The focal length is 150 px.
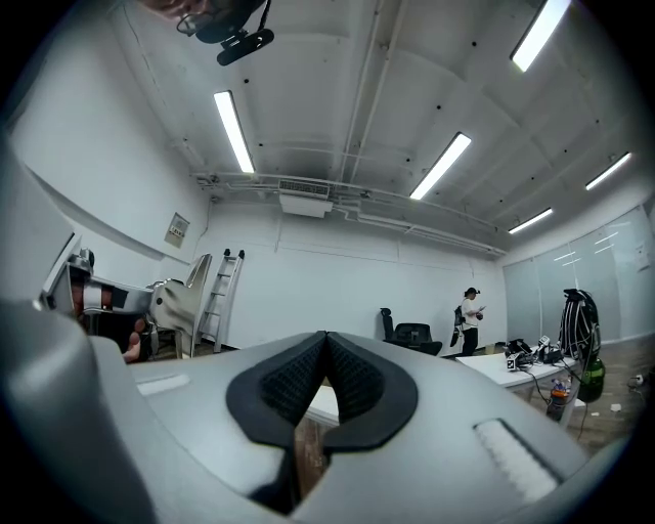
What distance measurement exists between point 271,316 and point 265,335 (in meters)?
1.127

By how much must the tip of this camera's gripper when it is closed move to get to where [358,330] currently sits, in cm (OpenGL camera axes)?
(209.1, -416.5, -827.4)

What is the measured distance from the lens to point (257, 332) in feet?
26.262

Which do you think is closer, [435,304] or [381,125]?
[381,125]

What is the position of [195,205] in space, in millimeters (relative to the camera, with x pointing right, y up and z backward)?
(-8633, 3576, -8487)

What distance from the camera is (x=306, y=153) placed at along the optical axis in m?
7.307

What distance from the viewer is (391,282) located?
9.415m

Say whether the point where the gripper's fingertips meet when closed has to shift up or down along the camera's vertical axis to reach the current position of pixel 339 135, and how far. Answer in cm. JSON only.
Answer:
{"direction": "up", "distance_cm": 583.2}

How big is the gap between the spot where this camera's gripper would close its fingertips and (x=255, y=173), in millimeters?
8538

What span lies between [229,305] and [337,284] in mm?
6679

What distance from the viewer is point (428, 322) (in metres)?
8.675

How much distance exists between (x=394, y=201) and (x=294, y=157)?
22.304 feet

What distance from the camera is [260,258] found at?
9399 mm

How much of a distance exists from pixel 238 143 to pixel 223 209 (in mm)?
7071

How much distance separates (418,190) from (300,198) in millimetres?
6068

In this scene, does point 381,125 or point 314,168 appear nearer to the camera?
point 381,125

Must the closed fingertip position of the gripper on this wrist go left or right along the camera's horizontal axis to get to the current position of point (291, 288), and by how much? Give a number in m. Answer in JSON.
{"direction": "left", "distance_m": 1.874}

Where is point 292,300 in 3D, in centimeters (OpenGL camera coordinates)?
(-178.8, -249.2, -872.2)

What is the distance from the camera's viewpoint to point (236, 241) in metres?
9.648

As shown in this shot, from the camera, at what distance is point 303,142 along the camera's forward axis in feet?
22.045

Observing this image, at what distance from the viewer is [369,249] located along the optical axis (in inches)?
396.88

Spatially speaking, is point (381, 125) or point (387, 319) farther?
point (387, 319)

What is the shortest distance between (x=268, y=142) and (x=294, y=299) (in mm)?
8729

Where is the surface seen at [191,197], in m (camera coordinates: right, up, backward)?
(-8.575, 3.978, -7.945)

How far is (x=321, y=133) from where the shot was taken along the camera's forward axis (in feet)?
20.184
